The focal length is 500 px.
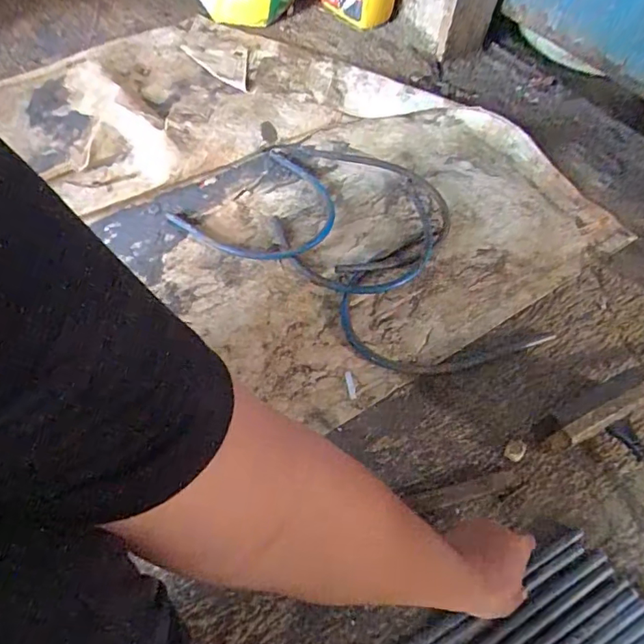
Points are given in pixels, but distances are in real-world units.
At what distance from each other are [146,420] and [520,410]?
52.6 cm

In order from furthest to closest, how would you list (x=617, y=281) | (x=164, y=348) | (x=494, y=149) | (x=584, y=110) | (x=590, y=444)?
(x=584, y=110) > (x=494, y=149) > (x=617, y=281) > (x=590, y=444) > (x=164, y=348)

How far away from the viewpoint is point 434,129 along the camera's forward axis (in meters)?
0.935

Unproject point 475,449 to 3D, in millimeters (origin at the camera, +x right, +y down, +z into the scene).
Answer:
(183, 153, 603)

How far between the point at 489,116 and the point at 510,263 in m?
0.330

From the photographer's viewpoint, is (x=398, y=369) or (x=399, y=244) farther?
(x=399, y=244)

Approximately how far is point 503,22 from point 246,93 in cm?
58.6

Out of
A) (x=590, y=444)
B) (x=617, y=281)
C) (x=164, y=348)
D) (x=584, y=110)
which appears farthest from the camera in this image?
(x=584, y=110)

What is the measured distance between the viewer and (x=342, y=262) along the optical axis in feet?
2.463

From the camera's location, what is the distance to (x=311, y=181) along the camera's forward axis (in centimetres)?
84.7

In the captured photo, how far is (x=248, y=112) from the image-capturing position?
89.6 centimetres

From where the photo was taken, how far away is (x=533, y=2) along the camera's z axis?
104.3 cm

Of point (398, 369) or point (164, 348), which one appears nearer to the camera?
point (164, 348)

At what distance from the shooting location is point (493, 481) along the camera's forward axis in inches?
22.82

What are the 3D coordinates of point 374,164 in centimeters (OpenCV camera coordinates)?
(8.8, -26.6, 84.9)

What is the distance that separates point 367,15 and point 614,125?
561 millimetres

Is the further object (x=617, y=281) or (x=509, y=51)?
(x=509, y=51)

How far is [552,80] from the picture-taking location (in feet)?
3.440

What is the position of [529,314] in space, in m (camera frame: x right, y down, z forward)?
(0.292, -0.011, 0.709)

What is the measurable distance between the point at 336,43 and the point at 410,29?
165 millimetres

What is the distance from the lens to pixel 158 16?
3.803 feet

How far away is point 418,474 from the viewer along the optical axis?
0.587 m

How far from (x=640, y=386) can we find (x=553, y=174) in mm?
450
